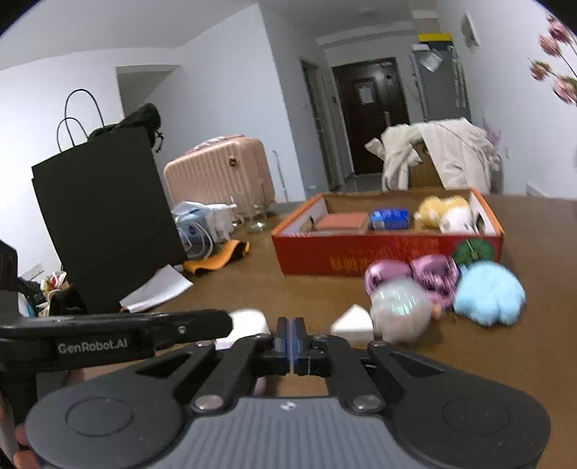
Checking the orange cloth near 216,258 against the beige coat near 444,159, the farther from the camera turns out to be the beige coat.
